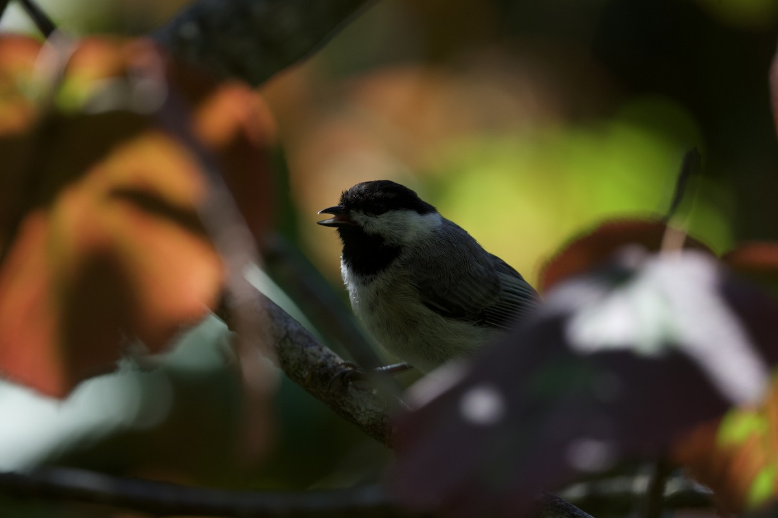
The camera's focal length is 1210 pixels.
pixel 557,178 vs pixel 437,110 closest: Pixel 557,178.
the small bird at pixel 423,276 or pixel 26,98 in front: Pixel 26,98.
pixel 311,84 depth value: 34.5 cm.
